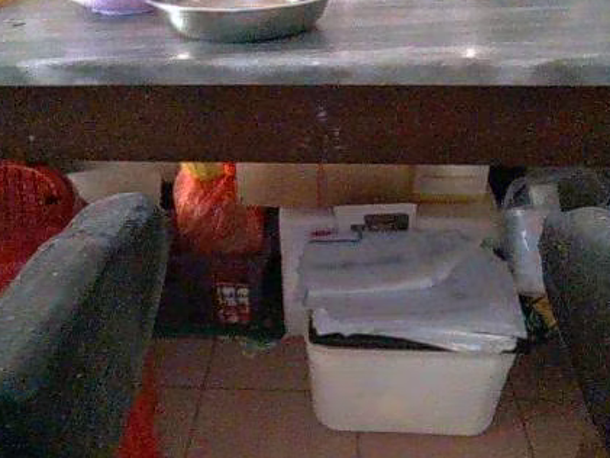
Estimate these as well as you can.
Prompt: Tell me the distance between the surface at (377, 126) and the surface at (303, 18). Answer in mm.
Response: 100 mm.

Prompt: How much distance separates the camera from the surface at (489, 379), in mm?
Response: 886 mm.

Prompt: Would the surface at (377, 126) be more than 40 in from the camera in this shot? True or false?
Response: False.

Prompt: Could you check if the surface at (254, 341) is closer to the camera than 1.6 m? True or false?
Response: True.

